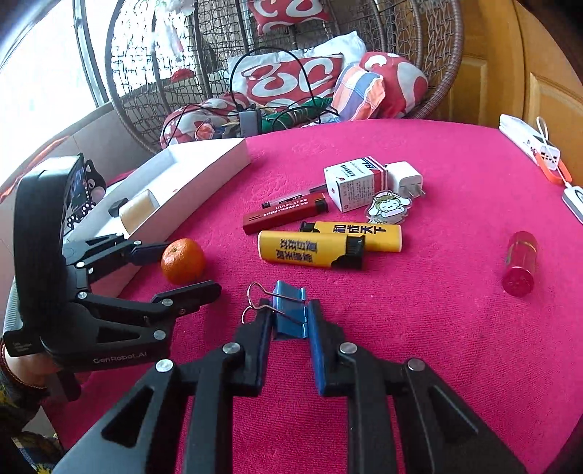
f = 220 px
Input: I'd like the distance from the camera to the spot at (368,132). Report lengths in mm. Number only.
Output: 301
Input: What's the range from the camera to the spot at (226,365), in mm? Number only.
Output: 66
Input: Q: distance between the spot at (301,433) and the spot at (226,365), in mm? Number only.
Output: 67
